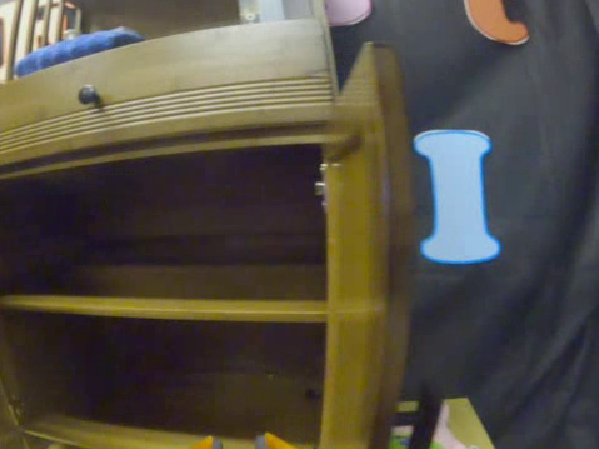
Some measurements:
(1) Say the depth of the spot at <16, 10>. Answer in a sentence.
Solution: The distance between the lens and the spot at <16, 10> is 53.9 centimeters.
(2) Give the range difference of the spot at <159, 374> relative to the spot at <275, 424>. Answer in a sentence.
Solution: From the viewpoint, the spot at <159, 374> is farther than the spot at <275, 424> by approximately 20.0 centimeters.
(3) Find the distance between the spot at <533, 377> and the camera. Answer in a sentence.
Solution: The scene depth at the spot at <533, 377> is 80.5 centimeters.
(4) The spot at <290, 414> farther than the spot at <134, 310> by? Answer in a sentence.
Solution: Relative to the camera, the spot at <290, 414> is deeper than the spot at <134, 310> by 19.9 centimeters.
